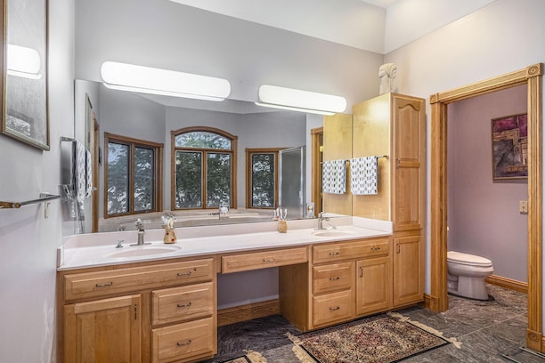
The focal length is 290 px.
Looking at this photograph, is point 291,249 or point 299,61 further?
point 299,61

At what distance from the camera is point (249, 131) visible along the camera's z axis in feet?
8.75

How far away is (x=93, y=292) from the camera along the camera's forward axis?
1.65 metres

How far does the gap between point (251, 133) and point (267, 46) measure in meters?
0.82

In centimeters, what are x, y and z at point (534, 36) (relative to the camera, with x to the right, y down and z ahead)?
(190, -105, 215)

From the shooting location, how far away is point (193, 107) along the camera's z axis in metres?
2.45

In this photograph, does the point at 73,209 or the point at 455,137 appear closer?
the point at 73,209

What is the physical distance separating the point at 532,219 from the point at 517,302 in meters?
1.41

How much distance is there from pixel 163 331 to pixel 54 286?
668mm

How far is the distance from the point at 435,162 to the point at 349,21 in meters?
1.65

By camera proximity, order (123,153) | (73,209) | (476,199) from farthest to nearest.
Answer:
(476,199) > (123,153) > (73,209)

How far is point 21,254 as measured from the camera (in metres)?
0.97

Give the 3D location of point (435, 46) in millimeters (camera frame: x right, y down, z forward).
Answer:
(1567, -1301, 2852)

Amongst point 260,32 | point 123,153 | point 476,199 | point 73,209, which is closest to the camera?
point 73,209

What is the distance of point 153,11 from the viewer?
2.28m

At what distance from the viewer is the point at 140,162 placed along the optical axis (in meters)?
2.27

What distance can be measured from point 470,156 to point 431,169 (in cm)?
132

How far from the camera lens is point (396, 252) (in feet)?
9.04

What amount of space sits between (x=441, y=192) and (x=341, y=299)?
1393 millimetres

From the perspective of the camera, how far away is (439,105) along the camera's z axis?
281cm

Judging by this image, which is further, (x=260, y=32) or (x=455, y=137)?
(x=455, y=137)

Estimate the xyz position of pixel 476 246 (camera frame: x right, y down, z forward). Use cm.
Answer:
(254, 80, 368)

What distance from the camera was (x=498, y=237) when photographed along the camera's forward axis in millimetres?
3461
